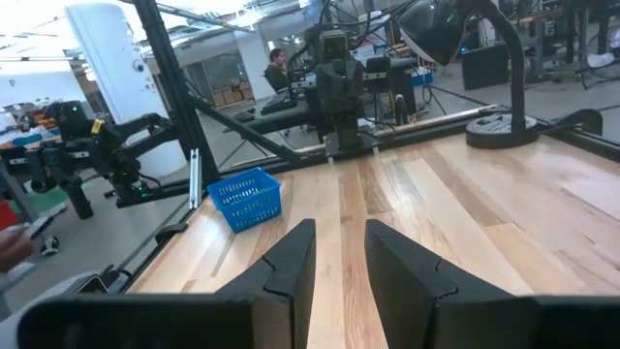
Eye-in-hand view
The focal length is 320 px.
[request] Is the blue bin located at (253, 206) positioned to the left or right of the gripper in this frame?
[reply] Looks like left.
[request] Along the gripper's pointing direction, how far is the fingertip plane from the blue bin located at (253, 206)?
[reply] 0.383 metres in the pointing direction.
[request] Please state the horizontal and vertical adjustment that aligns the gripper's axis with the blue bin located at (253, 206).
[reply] It's 0.108 metres to the left and 0.180 metres down.
